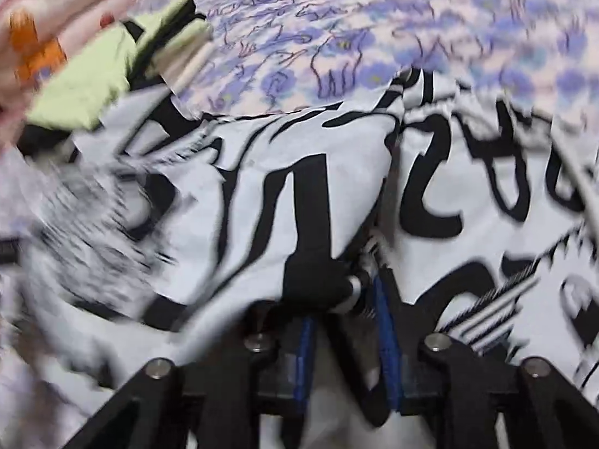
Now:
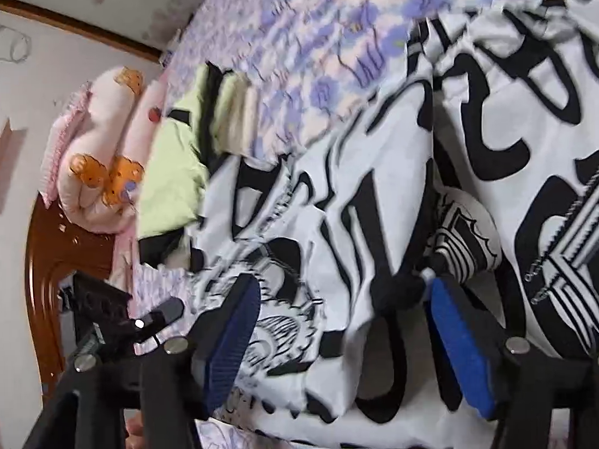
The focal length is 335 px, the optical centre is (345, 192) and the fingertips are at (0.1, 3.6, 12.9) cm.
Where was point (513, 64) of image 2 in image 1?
[479, 147]
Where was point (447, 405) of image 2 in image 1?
[284, 445]
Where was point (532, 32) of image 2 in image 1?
[513, 130]
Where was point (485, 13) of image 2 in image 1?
[477, 94]
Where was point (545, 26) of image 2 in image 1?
[525, 131]
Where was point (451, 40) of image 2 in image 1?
[432, 99]
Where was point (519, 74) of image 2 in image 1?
[482, 158]
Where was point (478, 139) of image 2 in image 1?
[417, 194]
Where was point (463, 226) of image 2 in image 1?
[378, 262]
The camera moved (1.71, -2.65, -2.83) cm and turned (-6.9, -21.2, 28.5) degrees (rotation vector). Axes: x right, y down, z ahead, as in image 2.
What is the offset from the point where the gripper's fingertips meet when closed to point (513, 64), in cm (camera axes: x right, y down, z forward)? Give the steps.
In image 1: (479, 147)
Lens distortion: too large to triangulate
Estimated depth ≈ 19.6 cm
Right of the camera ≈ 11.4 cm
Down from the camera ≈ -8.7 cm
From the fingertips = (right, down, depth) − fingertips = (11.4, -8.7, 19.6) − (0.1, 3.6, 12.9) = (11.3, -12.3, 6.7) cm
Would the fingertips close on that exact spot? no
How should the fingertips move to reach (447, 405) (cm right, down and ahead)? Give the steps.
In image 1: (284, 445)
Lens distortion: too large to triangulate
Estimated depth ≈ 15.4 cm
Right of the camera ≈ 5.7 cm
Down from the camera ≈ 12.0 cm
From the fingertips = (right, down, depth) − fingertips = (5.7, 12.0, 15.4) − (0.1, 3.6, 12.9) = (5.6, 8.4, 2.5) cm
Would the fingertips close on that exact spot? no
